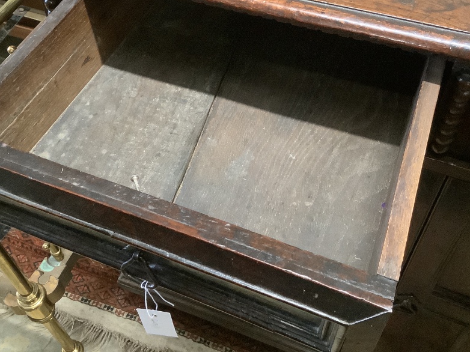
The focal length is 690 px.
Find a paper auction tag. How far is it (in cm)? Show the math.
Position in the image: (157, 322)
Endpoints: (137, 312), (177, 333)
Span in the image = sqrt((177 - 137)**2 + (333 - 312)**2) = 45 px
Real span ~ 4.8 cm
Depth = focal length * real span / span in the image = 690 * 4.8 / 45 = 73.6 cm
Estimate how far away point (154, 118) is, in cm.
73.4
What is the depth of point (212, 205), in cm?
67.1
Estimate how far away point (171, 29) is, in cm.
81.4
